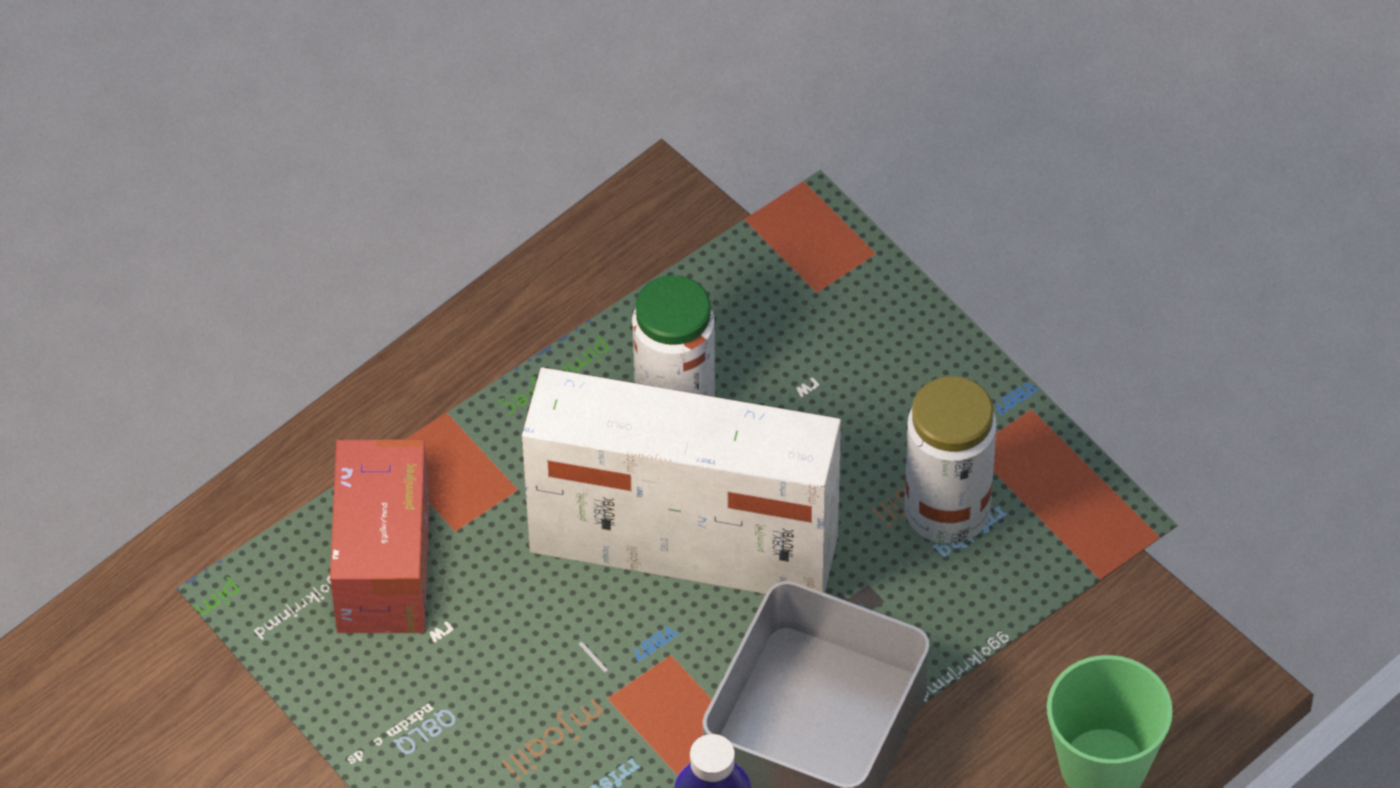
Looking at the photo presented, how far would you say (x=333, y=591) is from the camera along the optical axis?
385.8 centimetres

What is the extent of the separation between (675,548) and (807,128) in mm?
1331

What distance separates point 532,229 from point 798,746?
1344mm

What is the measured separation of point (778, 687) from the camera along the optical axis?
3.875 m

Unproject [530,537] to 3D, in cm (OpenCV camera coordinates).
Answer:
(-12.6, 10.7, 392.8)

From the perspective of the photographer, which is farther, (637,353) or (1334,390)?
(1334,390)

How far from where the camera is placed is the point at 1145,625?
390.7 centimetres

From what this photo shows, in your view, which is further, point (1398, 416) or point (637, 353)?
point (1398, 416)

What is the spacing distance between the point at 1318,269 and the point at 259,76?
1.057 metres

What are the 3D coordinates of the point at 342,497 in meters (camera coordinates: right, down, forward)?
(-0.263, 0.076, 3.882)

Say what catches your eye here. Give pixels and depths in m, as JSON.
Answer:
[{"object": "box", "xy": [380, 536], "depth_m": 3.863}, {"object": "bin", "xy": [820, 692], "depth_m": 3.872}]

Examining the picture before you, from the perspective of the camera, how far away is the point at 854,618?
3.853 meters

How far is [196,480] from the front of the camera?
4.945 meters

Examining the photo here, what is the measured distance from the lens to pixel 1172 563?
4.884 meters

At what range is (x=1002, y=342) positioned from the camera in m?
5.025

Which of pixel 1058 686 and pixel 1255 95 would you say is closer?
pixel 1058 686

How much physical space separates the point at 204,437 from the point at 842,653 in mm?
1233

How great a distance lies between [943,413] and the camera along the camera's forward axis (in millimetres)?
3845
